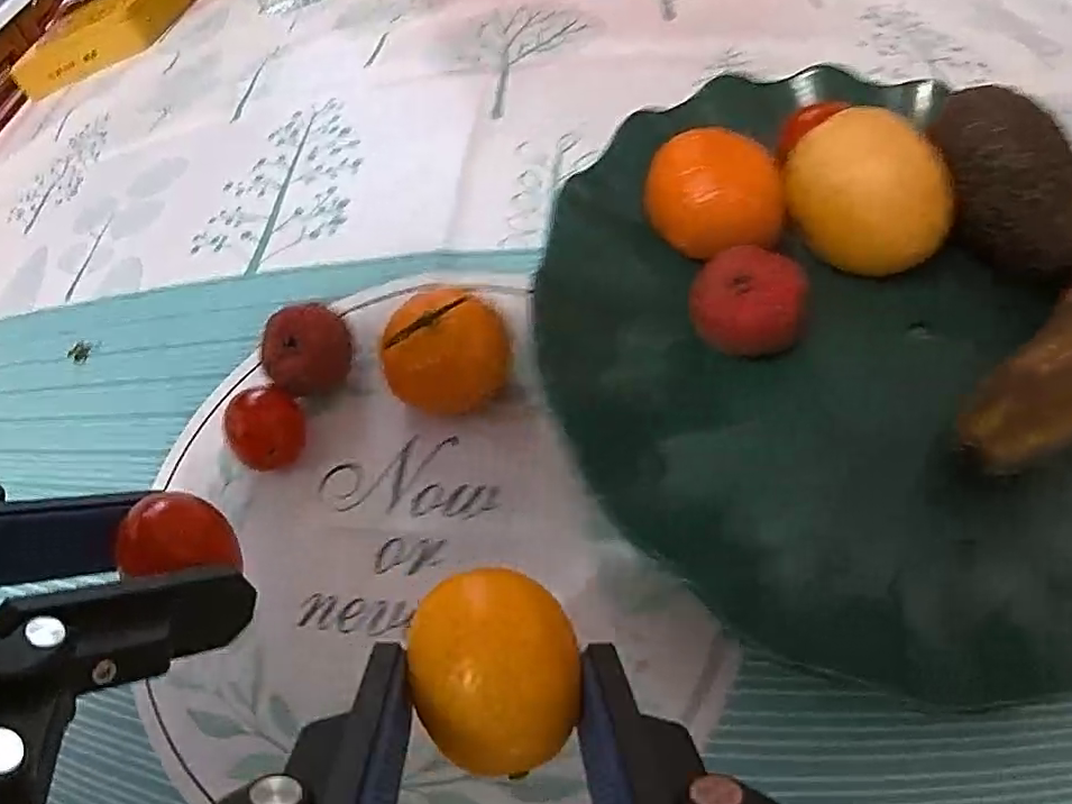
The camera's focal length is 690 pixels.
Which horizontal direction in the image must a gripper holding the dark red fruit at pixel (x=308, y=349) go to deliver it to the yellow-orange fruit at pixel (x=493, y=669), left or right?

Right

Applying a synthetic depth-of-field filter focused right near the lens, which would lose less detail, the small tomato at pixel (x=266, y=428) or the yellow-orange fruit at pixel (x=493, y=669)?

The yellow-orange fruit

